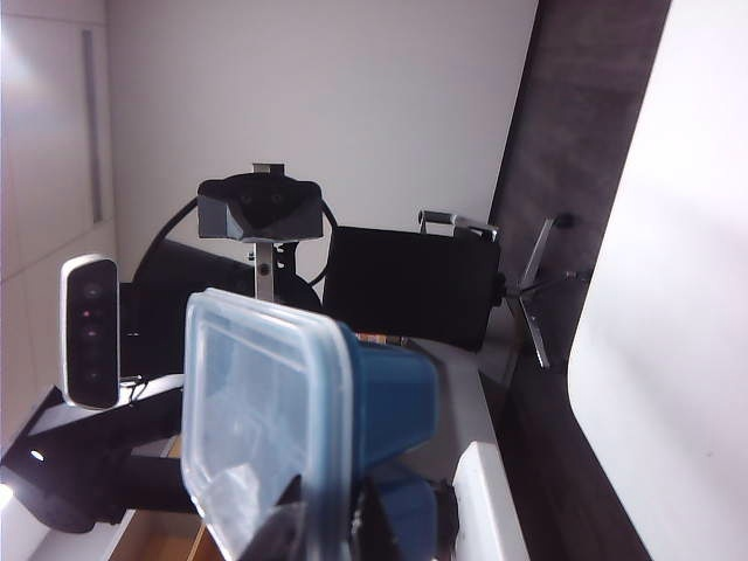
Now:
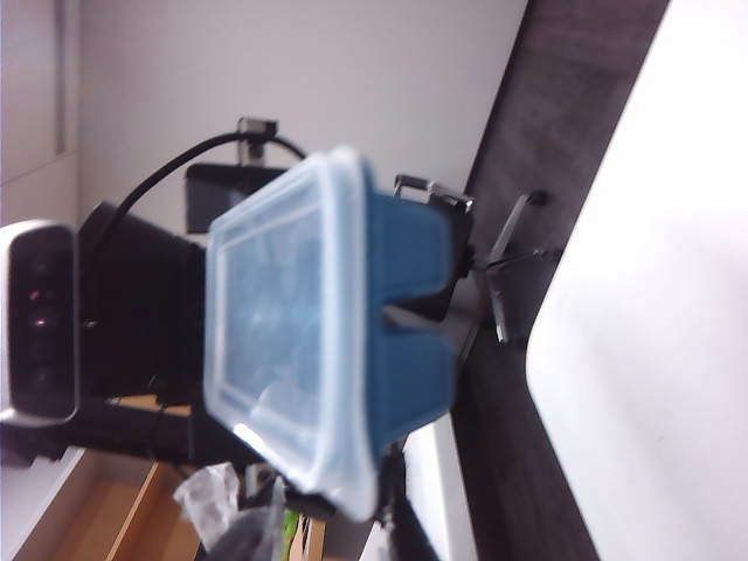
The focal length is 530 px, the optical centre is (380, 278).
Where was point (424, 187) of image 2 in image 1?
[448, 221]
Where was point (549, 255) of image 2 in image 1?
[581, 276]
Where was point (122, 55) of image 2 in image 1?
[150, 126]
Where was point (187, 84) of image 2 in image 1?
[213, 146]
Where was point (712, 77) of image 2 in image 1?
[713, 103]
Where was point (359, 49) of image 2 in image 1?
[372, 96]
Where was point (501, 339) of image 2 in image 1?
[543, 364]
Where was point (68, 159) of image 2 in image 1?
[105, 226]
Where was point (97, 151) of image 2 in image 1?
[133, 217]
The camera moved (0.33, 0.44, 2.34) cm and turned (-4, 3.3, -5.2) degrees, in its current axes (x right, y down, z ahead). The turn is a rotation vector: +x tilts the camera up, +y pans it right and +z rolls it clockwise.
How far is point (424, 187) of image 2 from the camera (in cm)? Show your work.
In image 1: (448, 221)
Lens distortion: small
Corrected for the turn = (448, 221) rotated by (4, -3.3, 5.2) degrees = (424, 189)
Disparity in y = 189 - 187 = 2 px, too small to triangulate
Depth ≈ 244.2 cm
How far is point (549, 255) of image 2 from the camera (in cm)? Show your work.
In image 1: (581, 276)
Lens distortion: small
Corrected for the turn = (581, 276) rotated by (4, -3.3, 5.2) degrees = (548, 256)
Disparity in x = 548 - 549 = -1 px, too small to triangulate
Depth ≈ 219.0 cm
